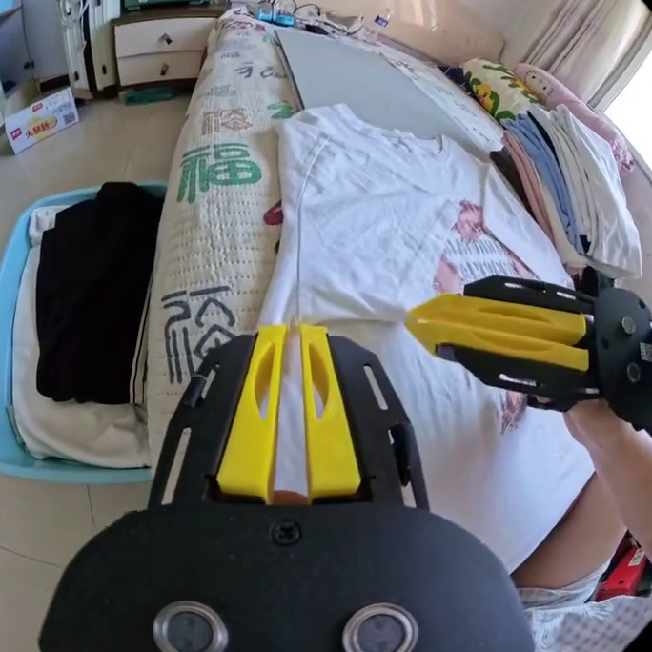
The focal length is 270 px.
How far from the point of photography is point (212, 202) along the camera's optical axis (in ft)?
0.849

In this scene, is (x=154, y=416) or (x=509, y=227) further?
(x=509, y=227)

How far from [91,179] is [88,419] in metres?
1.134

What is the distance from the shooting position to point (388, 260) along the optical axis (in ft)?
0.896

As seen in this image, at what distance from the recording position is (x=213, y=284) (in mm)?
225

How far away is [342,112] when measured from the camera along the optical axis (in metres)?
0.386

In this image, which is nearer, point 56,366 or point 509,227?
point 56,366

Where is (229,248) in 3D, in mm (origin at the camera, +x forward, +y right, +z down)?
(241, -93, -76)

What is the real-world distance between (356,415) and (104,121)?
1.958 metres

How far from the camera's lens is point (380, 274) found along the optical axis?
0.854 ft

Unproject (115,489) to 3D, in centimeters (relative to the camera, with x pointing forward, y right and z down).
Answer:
(47.4, -53.1, 43.4)

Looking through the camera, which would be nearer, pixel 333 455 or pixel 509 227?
pixel 333 455

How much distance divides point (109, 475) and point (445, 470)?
18.85 inches

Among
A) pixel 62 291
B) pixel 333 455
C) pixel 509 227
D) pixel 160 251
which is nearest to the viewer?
pixel 333 455

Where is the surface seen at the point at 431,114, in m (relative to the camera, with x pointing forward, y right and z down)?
(0.610, 0.328, -0.611)

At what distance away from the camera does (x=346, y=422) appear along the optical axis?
7.8cm

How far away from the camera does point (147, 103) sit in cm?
104.6

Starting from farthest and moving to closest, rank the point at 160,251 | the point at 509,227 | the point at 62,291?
the point at 509,227, the point at 62,291, the point at 160,251

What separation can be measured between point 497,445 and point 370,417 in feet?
0.822

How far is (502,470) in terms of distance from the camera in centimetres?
22.9

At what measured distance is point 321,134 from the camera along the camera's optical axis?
0.335 metres

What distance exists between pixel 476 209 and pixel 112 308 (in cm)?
66.4

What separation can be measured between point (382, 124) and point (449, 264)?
353 millimetres
